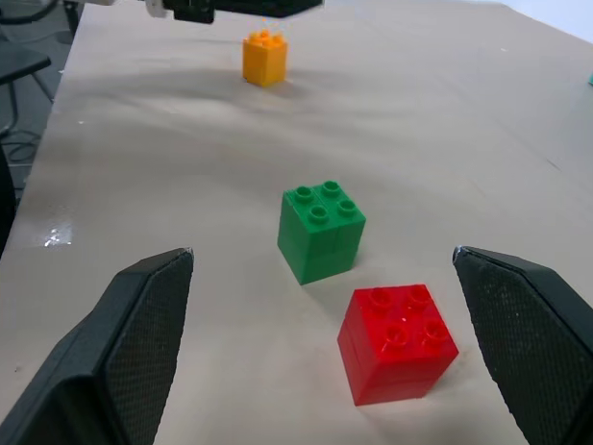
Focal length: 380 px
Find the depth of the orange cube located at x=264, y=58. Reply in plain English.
Measured from the camera, the orange cube located at x=264, y=58 is 326 millimetres away.
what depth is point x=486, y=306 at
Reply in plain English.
The distance from the camera to point x=486, y=306 is 89 millimetres.
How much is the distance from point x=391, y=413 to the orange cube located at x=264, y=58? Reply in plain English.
Point x=391, y=413 and the orange cube located at x=264, y=58 are 287 millimetres apart.
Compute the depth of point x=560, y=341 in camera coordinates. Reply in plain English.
Point x=560, y=341 has a depth from the camera of 65 millimetres.
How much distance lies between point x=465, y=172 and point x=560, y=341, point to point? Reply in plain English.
The vector from point x=465, y=172 to point x=560, y=341 has a length of 245 millimetres.
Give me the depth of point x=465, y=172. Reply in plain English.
The photo places point x=465, y=172 at a depth of 288 millimetres.
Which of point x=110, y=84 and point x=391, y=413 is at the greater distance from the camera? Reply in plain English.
In this photo, of point x=110, y=84 and point x=391, y=413, the more distant one is point x=110, y=84.
